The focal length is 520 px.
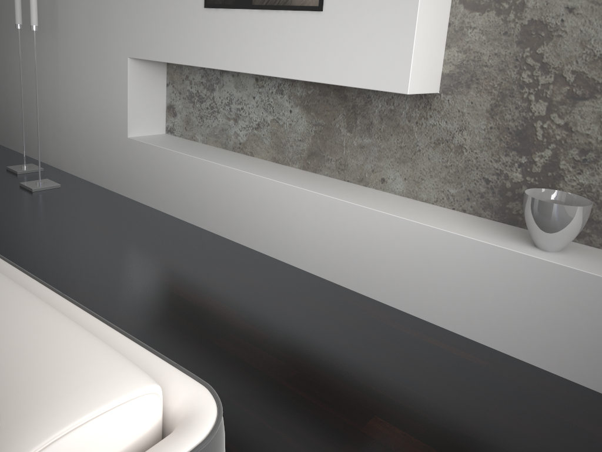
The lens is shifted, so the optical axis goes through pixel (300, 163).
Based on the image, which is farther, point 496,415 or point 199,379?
point 496,415

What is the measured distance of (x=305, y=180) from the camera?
2515mm

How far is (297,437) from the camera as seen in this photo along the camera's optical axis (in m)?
1.39

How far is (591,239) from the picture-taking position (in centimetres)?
190

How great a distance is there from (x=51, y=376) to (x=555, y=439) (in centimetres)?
148

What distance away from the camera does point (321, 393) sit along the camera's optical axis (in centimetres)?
157

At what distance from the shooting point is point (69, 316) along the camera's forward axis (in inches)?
26.4

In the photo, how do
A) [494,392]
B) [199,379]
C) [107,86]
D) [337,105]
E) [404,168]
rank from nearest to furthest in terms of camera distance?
[199,379] < [494,392] < [404,168] < [337,105] < [107,86]

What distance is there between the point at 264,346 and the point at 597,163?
4.42 feet

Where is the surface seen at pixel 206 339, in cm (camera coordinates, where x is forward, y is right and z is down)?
(180, -33, 61)

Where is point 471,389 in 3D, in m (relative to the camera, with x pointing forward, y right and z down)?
(1.65, 0.54, 0.72)

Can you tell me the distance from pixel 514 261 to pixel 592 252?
0.30 metres

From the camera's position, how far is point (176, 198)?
2968 mm

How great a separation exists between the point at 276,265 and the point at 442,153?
92 cm

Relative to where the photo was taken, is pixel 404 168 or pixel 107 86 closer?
pixel 404 168

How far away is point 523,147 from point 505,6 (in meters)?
0.55

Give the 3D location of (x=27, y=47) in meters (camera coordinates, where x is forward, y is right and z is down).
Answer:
(3.87, -2.04, -0.87)

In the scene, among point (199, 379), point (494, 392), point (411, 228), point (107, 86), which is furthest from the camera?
point (107, 86)

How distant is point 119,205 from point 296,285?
1394 millimetres

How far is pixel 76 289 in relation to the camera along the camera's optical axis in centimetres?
208

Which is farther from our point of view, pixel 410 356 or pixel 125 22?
pixel 125 22

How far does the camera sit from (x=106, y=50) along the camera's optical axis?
322cm

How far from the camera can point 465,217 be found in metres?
2.13
